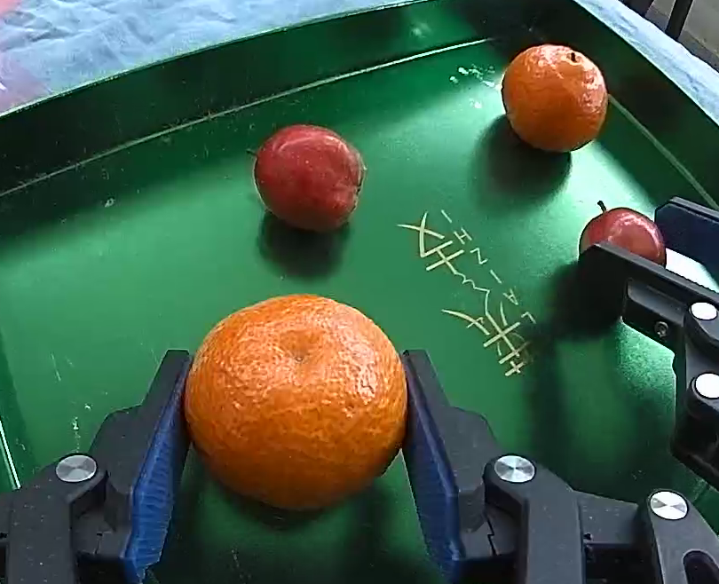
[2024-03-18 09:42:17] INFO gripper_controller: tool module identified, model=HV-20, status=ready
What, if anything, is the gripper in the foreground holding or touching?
The gripper is holding an orange citrus fruit between its two fingers.
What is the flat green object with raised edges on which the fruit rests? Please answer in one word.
Tray
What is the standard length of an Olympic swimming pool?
An Olympic swimming pool is 50 metres long.
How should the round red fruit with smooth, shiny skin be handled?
It should be grasped gently but securely, as its smooth skin may bruise or slip under a poor grip.
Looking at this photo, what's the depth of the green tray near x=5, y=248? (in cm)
15.3 cm
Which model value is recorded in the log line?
The recorded model value is HV-20.
